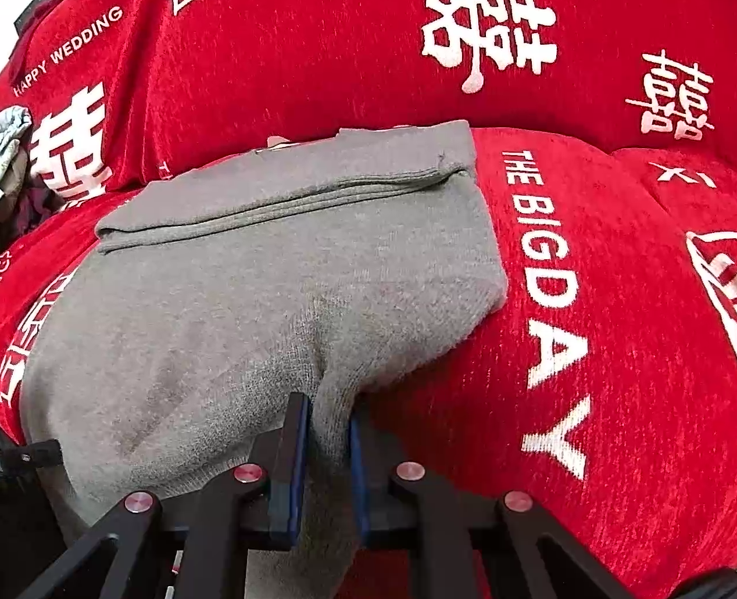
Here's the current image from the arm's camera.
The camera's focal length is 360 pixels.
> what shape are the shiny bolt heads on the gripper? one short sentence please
they're round.
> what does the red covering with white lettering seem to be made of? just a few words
soft, plush fabric
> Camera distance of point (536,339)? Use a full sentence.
Along the camera's viewing axis, point (536,339) is 16.8 cm out.
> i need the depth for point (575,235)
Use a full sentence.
The camera sees point (575,235) at a depth of 21.7 cm.
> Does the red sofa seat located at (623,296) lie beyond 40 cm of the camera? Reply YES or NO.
NO
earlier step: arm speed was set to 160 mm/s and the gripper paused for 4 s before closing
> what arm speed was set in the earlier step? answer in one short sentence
the arm speed was set to 160 mm/s.
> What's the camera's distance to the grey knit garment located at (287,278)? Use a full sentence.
The camera sees the grey knit garment located at (287,278) at a depth of 22.2 cm.
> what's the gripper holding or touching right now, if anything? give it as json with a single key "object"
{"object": "grey garment"}
